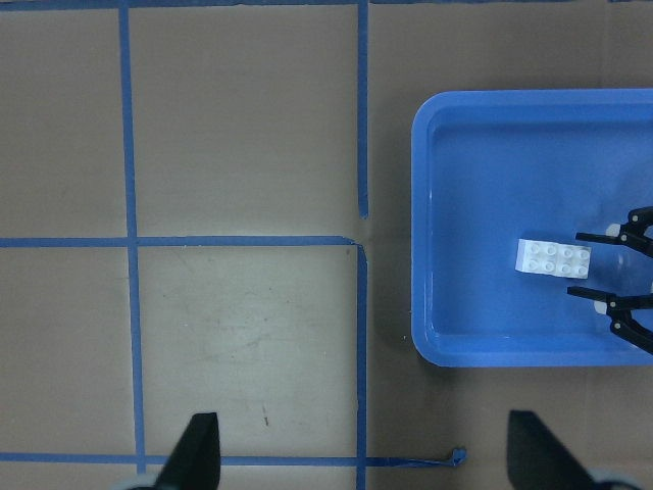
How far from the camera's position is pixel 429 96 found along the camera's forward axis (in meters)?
0.48

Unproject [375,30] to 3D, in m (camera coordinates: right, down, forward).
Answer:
(0.047, -0.217, 0.474)

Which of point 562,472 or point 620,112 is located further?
point 620,112

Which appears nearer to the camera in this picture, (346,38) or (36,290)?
(346,38)

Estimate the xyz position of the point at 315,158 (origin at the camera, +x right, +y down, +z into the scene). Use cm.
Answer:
(-1.4, -9.1, 48.7)

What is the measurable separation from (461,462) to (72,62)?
0.59 meters

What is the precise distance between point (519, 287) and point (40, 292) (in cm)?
50.7

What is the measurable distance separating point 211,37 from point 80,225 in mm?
239

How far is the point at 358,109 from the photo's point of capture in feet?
1.58

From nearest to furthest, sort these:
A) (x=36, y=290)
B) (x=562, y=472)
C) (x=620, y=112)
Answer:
(x=562, y=472)
(x=620, y=112)
(x=36, y=290)

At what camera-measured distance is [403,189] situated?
486 mm

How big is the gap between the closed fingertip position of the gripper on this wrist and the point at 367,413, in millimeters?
369

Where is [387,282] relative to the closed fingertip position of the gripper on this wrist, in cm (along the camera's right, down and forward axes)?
(4.8, -2.1, 33.5)

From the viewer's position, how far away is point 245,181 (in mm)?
491

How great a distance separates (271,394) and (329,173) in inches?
9.59

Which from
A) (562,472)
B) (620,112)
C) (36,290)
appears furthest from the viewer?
(36,290)

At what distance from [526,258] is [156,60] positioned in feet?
1.39

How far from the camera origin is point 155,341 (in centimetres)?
50.7

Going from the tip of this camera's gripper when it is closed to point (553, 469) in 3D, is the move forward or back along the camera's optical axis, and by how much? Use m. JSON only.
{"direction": "back", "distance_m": 0.045}

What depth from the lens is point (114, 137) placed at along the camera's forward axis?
490mm

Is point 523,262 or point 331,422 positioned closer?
point 523,262

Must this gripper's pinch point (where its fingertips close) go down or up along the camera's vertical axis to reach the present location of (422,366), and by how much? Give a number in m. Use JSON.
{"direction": "down", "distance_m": 0.070}

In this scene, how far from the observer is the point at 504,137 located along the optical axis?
47.7cm

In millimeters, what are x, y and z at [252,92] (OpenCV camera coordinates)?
(-78, -158, 483)

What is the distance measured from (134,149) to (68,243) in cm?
12.2

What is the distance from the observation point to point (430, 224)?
0.49 metres

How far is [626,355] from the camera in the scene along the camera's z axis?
46.2 centimetres
